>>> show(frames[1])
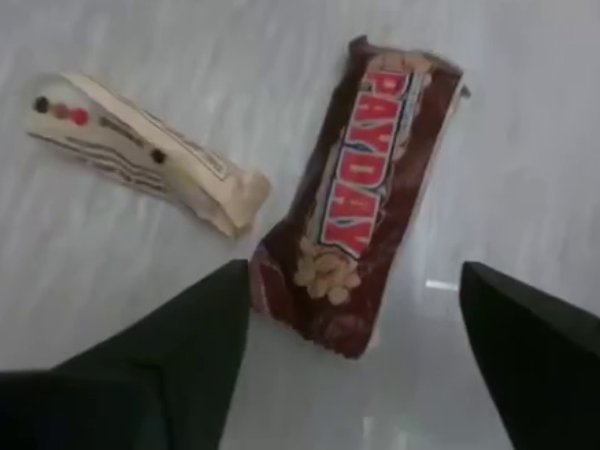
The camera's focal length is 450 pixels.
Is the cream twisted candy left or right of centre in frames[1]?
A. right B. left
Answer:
B. left
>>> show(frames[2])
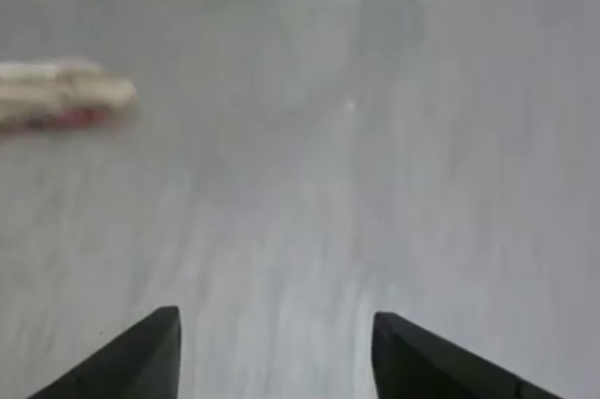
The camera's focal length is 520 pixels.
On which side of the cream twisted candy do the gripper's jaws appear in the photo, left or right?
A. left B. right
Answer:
B. right
